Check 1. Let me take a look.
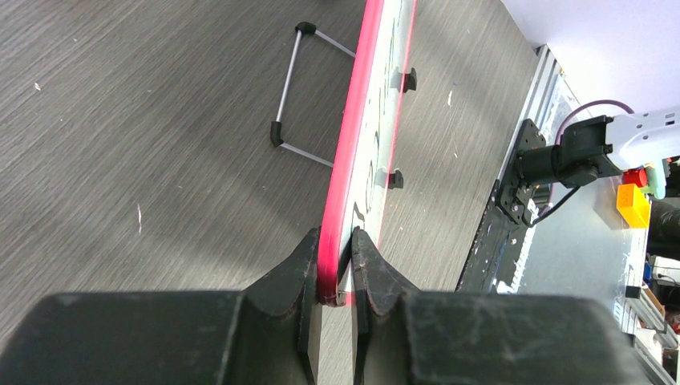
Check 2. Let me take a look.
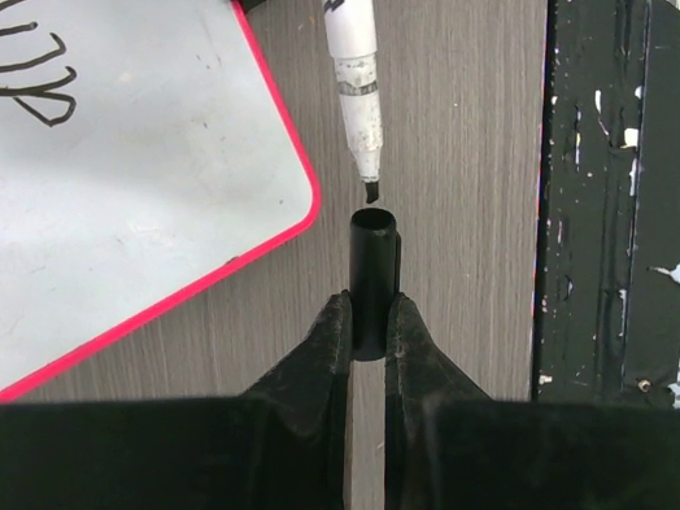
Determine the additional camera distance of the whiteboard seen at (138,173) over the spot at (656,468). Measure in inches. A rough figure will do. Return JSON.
{"result_in": 10}
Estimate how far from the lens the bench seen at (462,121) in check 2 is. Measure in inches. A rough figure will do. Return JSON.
{"result_in": 14}
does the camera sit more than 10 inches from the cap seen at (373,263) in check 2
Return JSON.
{"result": false}
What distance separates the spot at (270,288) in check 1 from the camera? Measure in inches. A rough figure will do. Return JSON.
{"result_in": 3}
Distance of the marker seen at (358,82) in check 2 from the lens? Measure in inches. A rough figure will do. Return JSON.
{"result_in": 4}
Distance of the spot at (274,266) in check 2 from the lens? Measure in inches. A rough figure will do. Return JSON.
{"result_in": 15}
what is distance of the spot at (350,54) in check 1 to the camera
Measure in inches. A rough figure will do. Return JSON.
{"result_in": 17}
